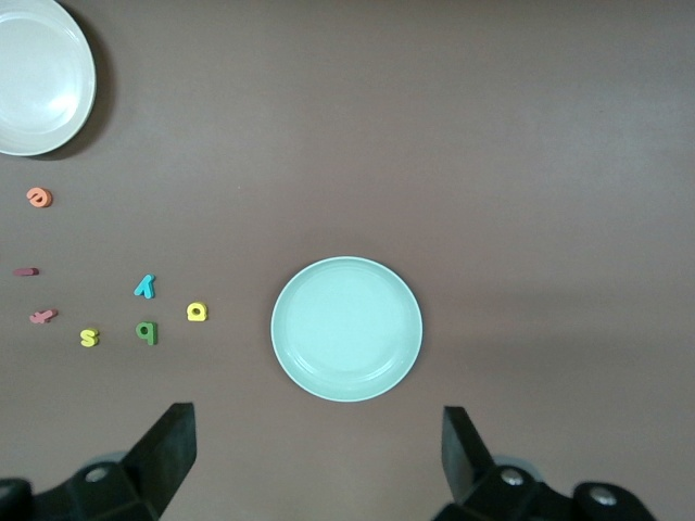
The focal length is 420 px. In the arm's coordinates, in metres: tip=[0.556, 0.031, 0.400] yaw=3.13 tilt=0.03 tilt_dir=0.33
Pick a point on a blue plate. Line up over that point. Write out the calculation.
Blue plate: at (345, 326)
Spot straight below the gripper: (348, 269)
Error right in the picture ≈ -0.005 m
Error up in the picture ≈ -0.078 m
Picture right, in the arm's axes = (cos(yaw), sin(yaw)) = (cos(3.13), sin(3.13)) = (-1.000, 0.012)
Picture up, in the arm's axes = (-sin(yaw), cos(yaw)) = (-0.012, -1.000)
Move = error right · picture right + error up · picture up = -0.005 · (-1.000, 0.012) + (-0.078) · (-0.012, -1.000) = (0.006, 0.078) m
Goal = tip + move = (0.556, 0.031) + (0.006, 0.078) = (0.562, 0.109) m
Distance to move = √(0.006² + 0.078²) = 0.078 m
Lined up to begin with (within 0.02 m)? 0.078 ≥ 0.02, so no
